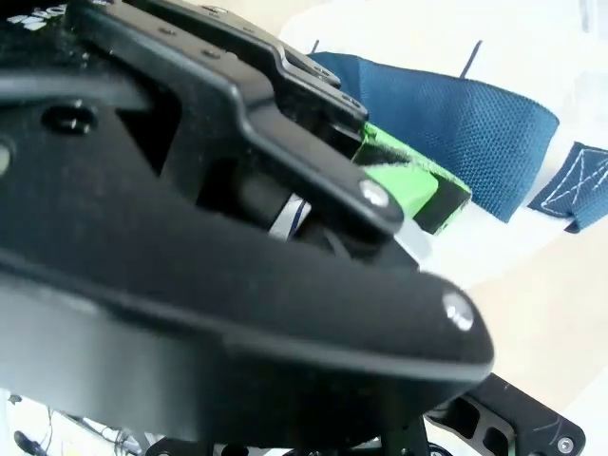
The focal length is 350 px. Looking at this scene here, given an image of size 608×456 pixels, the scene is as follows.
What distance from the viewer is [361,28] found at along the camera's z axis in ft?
0.96

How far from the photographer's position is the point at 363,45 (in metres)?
0.30

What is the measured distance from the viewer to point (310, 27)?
302mm

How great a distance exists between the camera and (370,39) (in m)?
0.29
